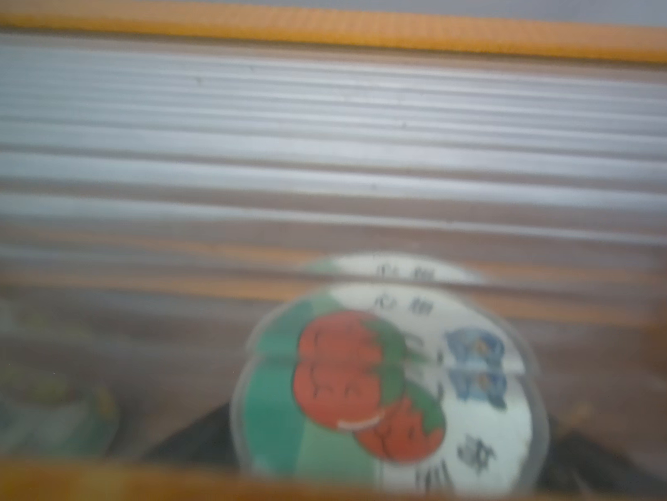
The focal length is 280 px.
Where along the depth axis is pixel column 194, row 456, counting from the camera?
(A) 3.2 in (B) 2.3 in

A

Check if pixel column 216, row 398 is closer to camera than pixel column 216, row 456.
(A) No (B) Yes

A

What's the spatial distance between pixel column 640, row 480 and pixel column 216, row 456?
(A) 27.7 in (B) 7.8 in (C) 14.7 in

B

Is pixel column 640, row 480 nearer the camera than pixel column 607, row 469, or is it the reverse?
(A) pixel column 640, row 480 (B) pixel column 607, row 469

B

